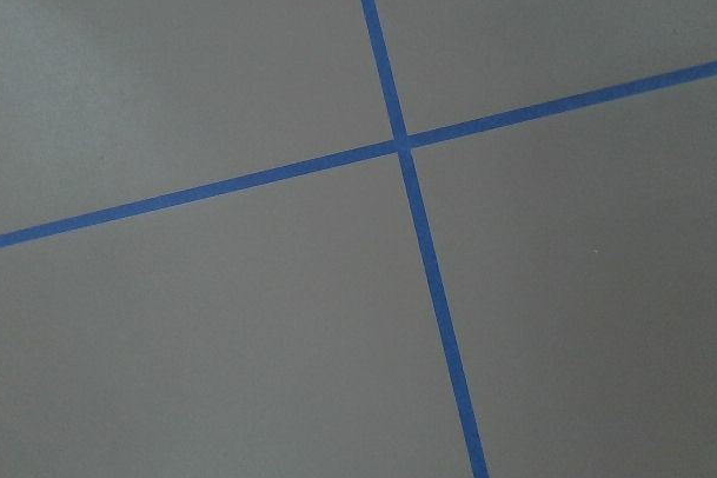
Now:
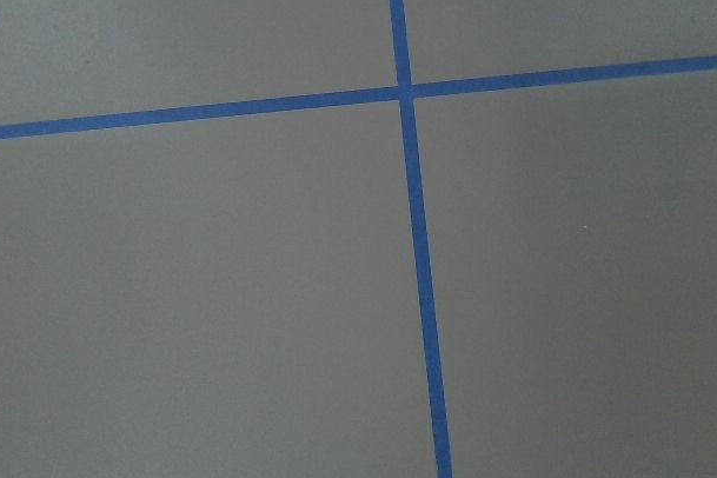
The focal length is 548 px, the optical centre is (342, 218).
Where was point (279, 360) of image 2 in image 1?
[316, 420]
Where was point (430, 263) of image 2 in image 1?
[449, 307]
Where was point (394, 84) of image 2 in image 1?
[391, 137]
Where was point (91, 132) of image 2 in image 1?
[112, 223]
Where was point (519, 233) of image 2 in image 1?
[533, 267]
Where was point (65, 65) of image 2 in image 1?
[81, 163]
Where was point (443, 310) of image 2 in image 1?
[468, 351]
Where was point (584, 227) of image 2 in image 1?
[596, 252]
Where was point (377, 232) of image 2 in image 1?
[393, 283]
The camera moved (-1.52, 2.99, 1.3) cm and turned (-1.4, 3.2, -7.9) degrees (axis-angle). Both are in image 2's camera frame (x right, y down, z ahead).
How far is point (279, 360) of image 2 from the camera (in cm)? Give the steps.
Same point in image 1: (316, 420)
Lens distortion: small
Corrected for the turn = (316, 420) rotated by (1.4, -3.2, 7.9) degrees = (259, 398)
Parallax in y = 398 - 360 = 38 px
Pixels from centre = 398 - 218 = 180 px
Depth = (focal length × move down - pixels from centre × move ahead) / parallax = (548 × 2.99 - 180 × 1.3) / 38 = (1638.52 - 234) / 38 = 1404.52 / 38 = 37.0 cm
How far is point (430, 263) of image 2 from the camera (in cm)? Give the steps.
Same point in image 1: (449, 307)
Lens distortion: small
Corrected for the turn = (449, 307) rotated by (1.4, -3.2, 7.9) degrees = (405, 304)
Parallax in y = 304 - 263 = 41 px
Pixels from centre = 304 - 218 = 86 px
Depth = (focal length × move down - pixels from centre × move ahead) / parallax = (548 × 2.99 - 86 × 1.3) / 41 = (1638.52 - 111.8) / 41 = 1526.72 / 41 = 37.2 cm
